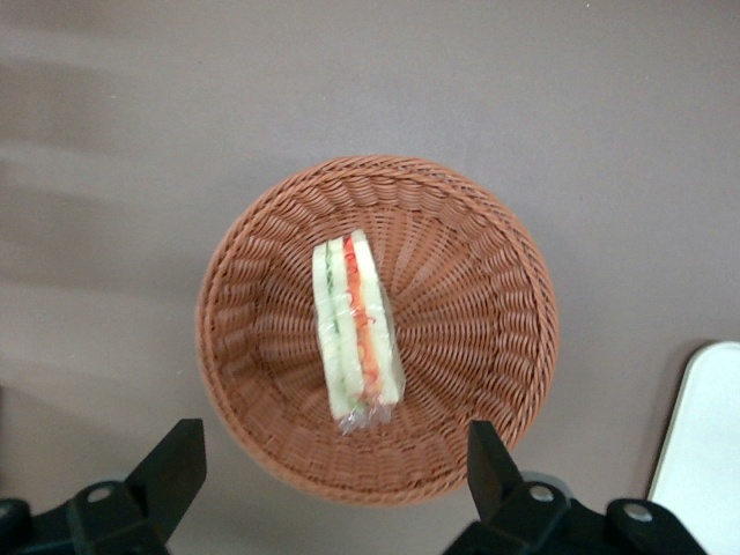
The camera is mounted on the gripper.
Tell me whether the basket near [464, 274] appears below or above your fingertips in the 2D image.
Above
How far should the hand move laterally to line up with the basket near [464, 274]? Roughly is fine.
Right 4 inches
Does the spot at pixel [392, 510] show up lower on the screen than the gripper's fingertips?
Yes
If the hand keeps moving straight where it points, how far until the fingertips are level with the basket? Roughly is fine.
9 inches
